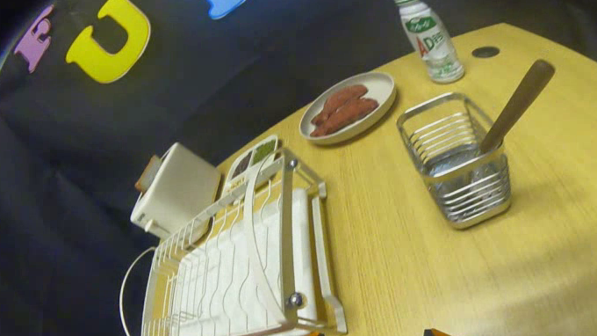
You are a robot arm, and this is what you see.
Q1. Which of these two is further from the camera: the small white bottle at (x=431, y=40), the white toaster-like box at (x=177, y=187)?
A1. The white toaster-like box is deeper.

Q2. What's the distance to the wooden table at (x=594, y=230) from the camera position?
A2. About 14 cm.

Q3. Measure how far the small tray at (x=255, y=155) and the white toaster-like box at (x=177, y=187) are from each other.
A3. That's roughly 19 cm.

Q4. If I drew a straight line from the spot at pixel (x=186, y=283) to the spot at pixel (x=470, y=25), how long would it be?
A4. Looks like 89 cm.

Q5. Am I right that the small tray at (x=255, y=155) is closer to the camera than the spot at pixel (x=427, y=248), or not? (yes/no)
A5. no

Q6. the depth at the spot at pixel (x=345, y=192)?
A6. Roughly 38 cm from the viewpoint.

